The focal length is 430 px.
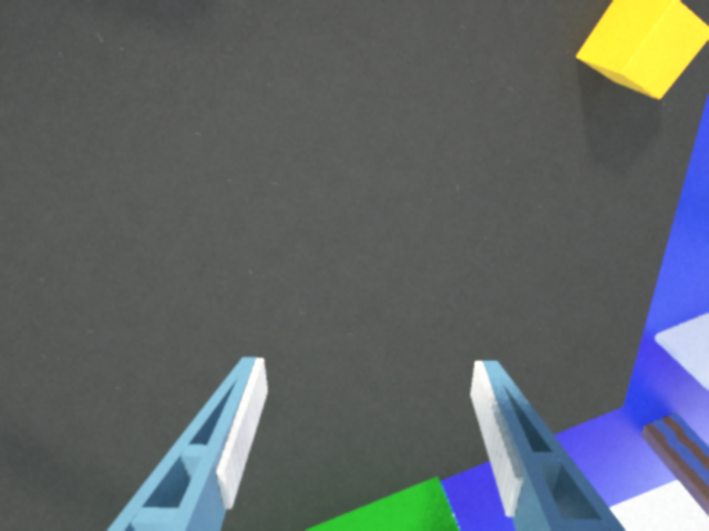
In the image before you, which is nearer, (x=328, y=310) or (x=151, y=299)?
(x=151, y=299)

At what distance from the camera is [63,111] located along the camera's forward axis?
26.8cm

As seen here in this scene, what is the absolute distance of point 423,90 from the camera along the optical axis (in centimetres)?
31.9

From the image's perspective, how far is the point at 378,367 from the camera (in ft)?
1.691

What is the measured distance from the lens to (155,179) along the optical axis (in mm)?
309

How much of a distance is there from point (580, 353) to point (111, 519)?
0.686 metres

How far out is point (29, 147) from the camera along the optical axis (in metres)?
0.276

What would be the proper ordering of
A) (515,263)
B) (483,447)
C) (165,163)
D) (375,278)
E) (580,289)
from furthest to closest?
(483,447) > (580,289) > (515,263) > (375,278) > (165,163)

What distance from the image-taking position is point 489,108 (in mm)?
341

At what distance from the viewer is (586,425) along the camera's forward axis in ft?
7.899

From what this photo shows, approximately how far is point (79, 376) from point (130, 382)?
44mm

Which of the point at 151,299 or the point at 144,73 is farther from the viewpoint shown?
the point at 151,299

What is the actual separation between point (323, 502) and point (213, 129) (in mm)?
636

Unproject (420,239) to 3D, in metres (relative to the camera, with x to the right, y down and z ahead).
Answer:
(0.063, -0.024, 0.408)

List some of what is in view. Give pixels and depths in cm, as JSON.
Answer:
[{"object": "block", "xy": [644, 43], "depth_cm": 28.6}]

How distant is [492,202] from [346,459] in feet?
1.452

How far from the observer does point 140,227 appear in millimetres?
329

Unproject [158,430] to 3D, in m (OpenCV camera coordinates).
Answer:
(-0.221, 0.187, 0.485)
